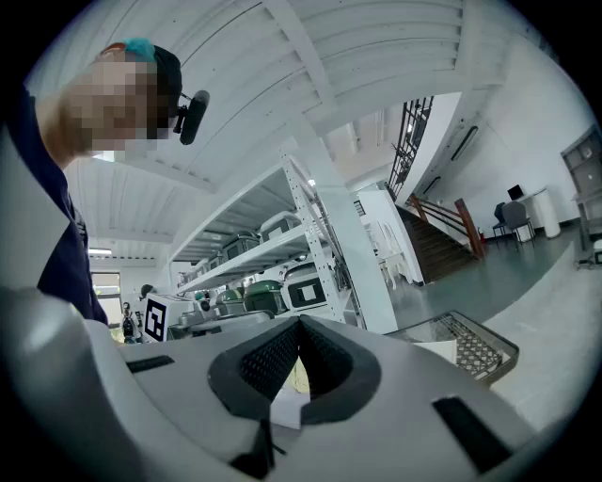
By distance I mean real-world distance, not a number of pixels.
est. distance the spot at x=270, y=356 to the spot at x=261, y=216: 1.25 metres.
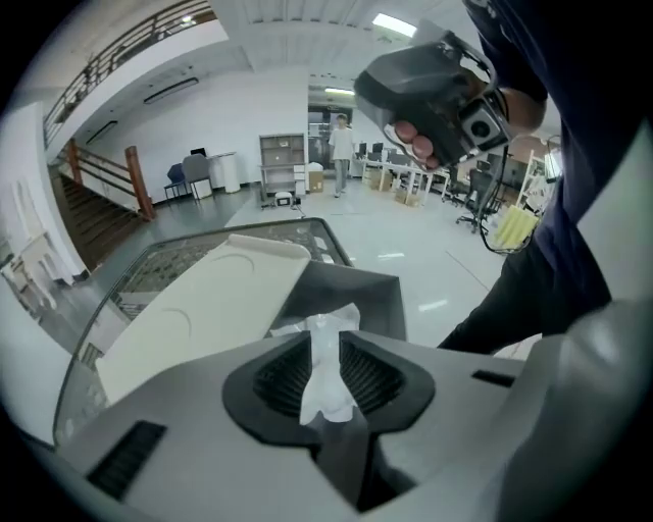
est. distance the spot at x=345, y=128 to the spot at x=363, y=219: 1.77 metres.
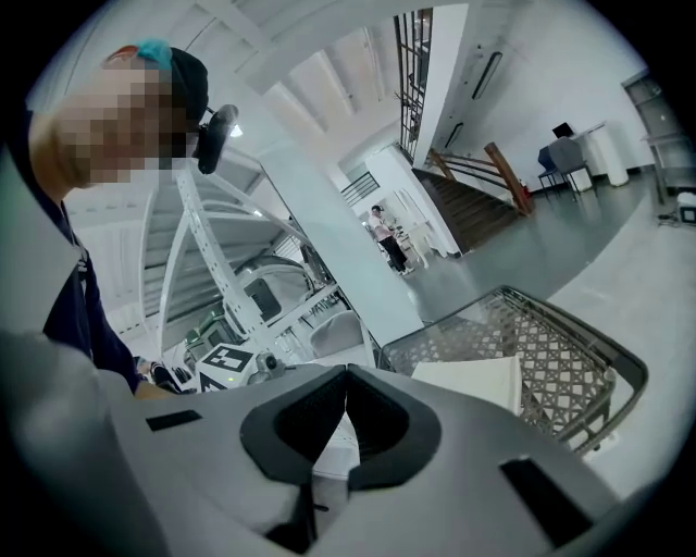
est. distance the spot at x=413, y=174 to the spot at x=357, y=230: 2.13 metres.
